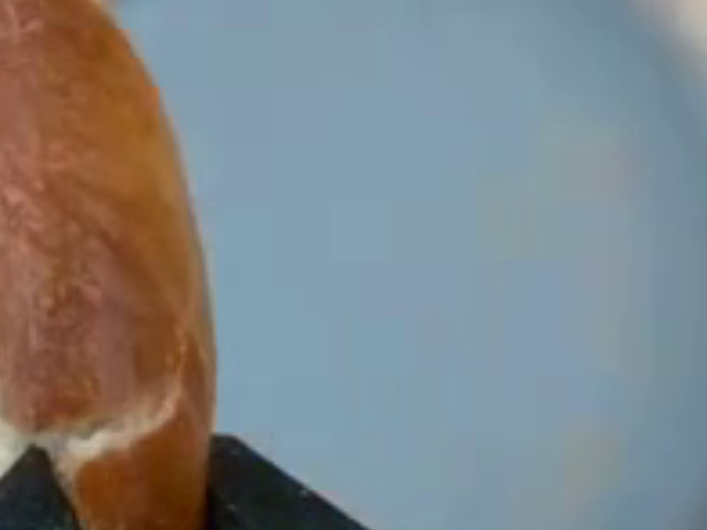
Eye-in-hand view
1. Which of the surface at (250,402) and the surface at (99,109) is the camera farther from?
The surface at (250,402).
2. distance camera the surface at (5,218)
Spell it out.
Ten centimetres.
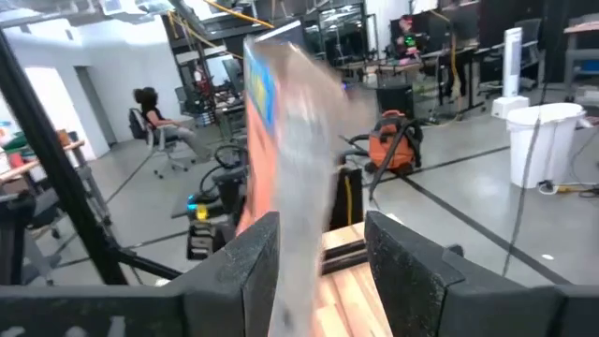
3. Which of the surface at (51,70) and the surface at (399,185) is the camera farther from?
The surface at (51,70).
4. distance camera the surface at (587,58)
Spell it out.
Three hundred sixty-nine centimetres.
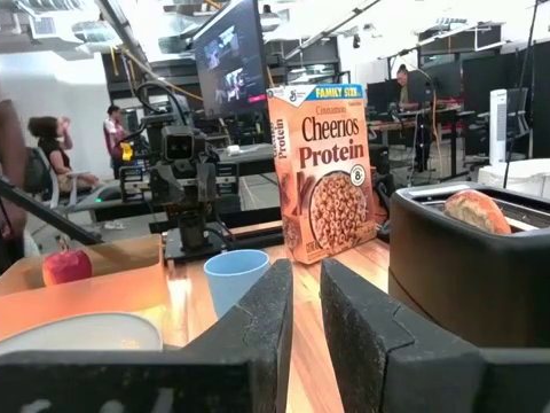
5. Which of the surface at (497,230) and the surface at (403,31) is the camera farther from?
The surface at (403,31).
6. distance camera the surface at (411,88)
Spell it out.
Four hundred sixty-five centimetres.
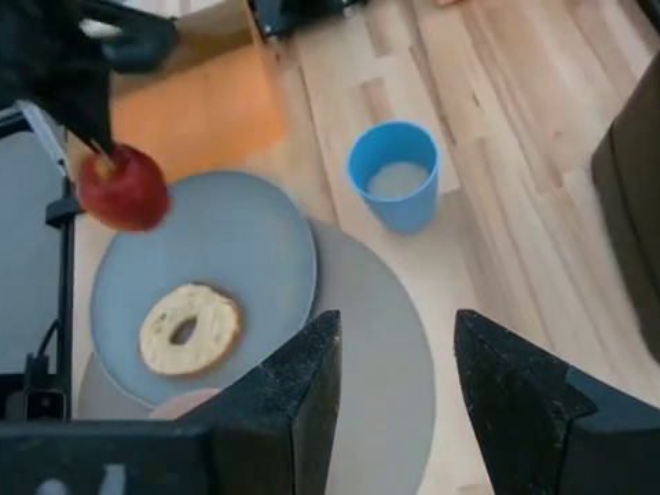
7. Which of the surface at (520,461) and the surface at (480,250) is the camera farther from?
The surface at (480,250).
8. distance camera the surface at (534,107)
Spell it out.
Forty-seven centimetres.
